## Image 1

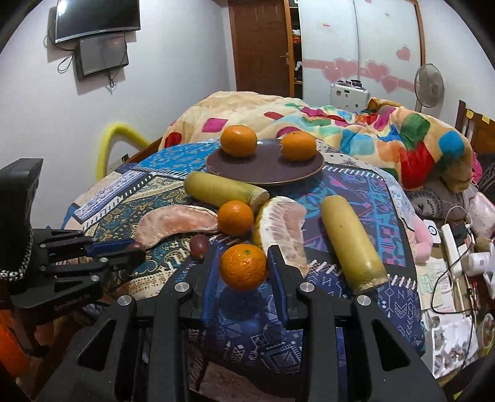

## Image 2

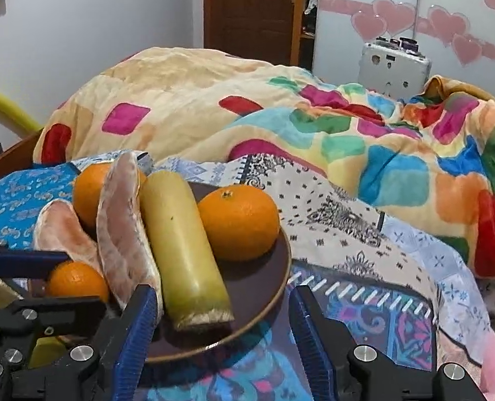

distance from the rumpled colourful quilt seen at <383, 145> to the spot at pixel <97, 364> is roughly fifty-three centimetres
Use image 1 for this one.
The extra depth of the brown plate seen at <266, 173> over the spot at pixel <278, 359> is nineteen centimetres.
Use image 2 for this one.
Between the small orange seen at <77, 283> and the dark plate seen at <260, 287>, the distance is eleven centimetres.
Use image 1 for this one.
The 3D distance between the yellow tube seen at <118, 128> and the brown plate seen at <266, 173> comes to one hundred twenty-eight centimetres.
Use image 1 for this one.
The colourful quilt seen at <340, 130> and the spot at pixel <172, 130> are sixty-seven centimetres apart.
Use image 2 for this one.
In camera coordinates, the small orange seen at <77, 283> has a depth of fifteen centimetres.
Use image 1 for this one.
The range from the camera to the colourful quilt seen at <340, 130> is fifty-three centimetres.
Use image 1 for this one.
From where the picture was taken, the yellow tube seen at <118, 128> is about one hundred five centimetres away.
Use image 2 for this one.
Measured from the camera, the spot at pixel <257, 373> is sixteen centimetres away.
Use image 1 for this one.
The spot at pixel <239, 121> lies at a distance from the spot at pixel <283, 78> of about two hundred thirteen centimetres.
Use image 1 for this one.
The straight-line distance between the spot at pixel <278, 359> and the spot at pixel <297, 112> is eighty-eight centimetres.
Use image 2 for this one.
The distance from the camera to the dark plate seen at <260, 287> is twenty centimetres.
